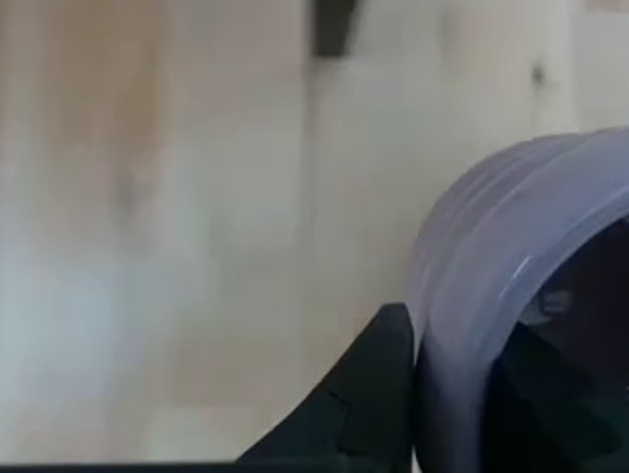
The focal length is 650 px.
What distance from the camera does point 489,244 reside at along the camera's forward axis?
9.0cm

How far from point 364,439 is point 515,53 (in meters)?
0.18

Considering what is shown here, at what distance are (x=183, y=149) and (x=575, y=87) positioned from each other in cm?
12.9

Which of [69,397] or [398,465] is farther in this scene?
[69,397]

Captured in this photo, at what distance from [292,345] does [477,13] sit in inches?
4.86

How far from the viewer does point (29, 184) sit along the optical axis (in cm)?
19.7

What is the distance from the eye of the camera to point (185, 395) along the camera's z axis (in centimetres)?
19.4

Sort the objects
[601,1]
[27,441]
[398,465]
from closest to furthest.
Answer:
[398,465]
[27,441]
[601,1]

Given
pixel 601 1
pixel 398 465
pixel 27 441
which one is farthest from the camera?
pixel 601 1

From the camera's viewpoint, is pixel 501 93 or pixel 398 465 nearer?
pixel 398 465

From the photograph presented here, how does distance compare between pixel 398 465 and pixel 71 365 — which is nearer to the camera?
pixel 398 465

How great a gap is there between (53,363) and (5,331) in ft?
0.05

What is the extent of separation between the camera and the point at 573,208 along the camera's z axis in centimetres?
8.2

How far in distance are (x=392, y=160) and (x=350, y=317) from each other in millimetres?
51

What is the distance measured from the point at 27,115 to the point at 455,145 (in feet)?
0.42

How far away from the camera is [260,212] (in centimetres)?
20.0

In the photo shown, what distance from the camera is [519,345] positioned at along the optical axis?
0.08 meters

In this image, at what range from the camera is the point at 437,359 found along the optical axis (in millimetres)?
90

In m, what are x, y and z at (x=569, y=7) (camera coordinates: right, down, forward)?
(0.087, -0.078, 0.213)

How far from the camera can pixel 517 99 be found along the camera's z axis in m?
0.21

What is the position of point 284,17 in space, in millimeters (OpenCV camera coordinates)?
(-9, -69, 205)

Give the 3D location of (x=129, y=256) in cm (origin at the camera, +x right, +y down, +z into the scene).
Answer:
(-5.3, 0.6, 19.7)

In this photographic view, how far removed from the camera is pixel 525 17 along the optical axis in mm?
212
